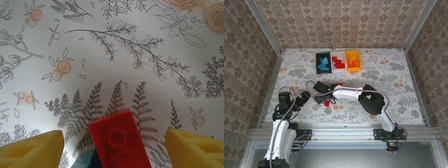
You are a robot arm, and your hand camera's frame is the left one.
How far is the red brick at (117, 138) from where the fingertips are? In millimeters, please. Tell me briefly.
The distance separating the red brick at (117, 138) from the fingertips is 4 mm.
